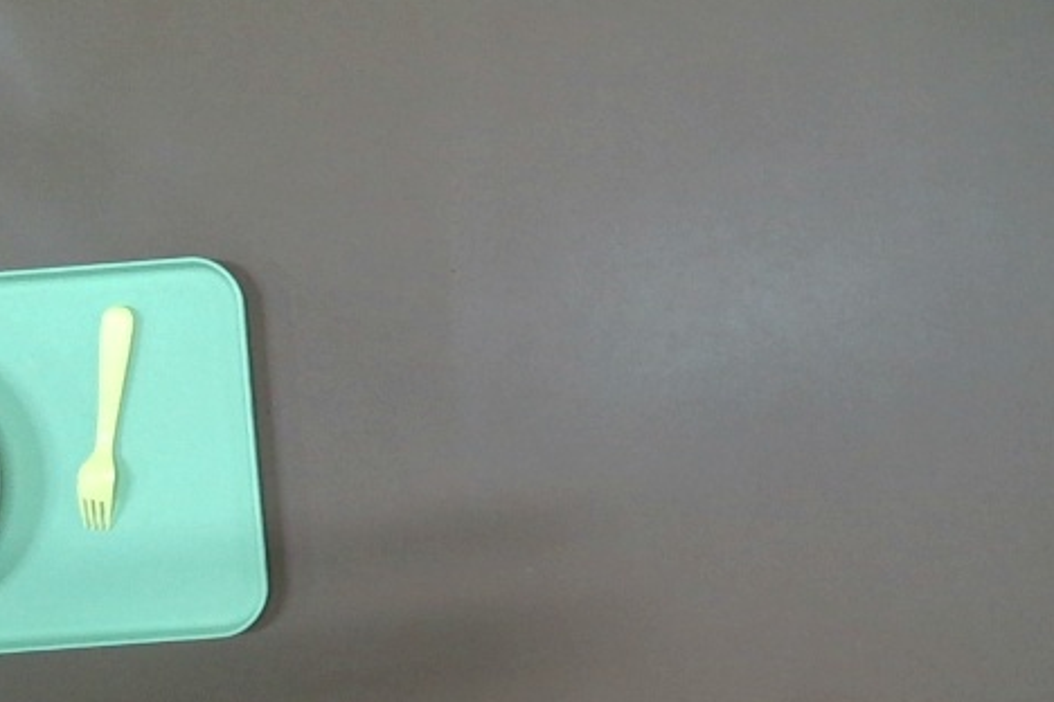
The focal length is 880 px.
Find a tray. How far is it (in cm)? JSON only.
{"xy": [176, 572], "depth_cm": 61.2}
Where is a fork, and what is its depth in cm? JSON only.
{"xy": [118, 325], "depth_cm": 60.2}
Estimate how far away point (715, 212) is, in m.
0.606
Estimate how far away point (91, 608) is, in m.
0.613
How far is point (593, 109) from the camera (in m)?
0.604
